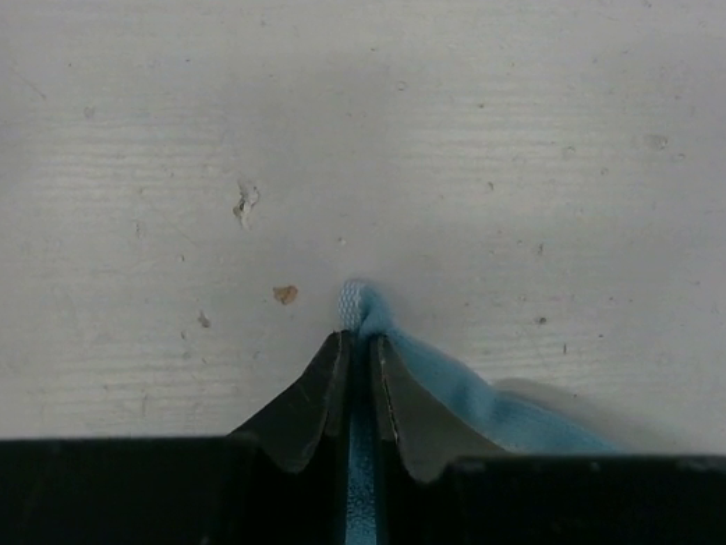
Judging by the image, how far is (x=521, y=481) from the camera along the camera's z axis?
3.2 cm

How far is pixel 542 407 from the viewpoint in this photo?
0.16 metres

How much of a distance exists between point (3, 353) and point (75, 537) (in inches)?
5.87

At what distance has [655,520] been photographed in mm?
31

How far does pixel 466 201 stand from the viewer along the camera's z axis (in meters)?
0.15

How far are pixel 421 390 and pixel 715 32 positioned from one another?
0.12m

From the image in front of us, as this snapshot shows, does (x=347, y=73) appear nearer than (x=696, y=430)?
Yes

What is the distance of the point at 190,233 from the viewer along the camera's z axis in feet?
0.48

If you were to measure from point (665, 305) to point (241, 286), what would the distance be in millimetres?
119

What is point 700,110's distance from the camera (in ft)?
0.47

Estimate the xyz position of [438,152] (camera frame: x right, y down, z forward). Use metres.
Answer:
(0.020, -0.031, 0.145)

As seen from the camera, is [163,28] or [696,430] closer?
[163,28]

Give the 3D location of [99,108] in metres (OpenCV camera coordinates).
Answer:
(-0.068, -0.042, 0.140)

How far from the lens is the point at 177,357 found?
6.06 inches

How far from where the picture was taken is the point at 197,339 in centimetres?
15.3

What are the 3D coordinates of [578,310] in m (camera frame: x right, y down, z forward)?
(0.061, 0.011, 0.154)

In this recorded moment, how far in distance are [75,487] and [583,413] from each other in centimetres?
15.5

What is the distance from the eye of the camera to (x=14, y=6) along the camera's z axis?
0.14m

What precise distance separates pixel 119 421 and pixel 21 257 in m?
0.05

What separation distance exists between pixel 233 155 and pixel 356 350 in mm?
61
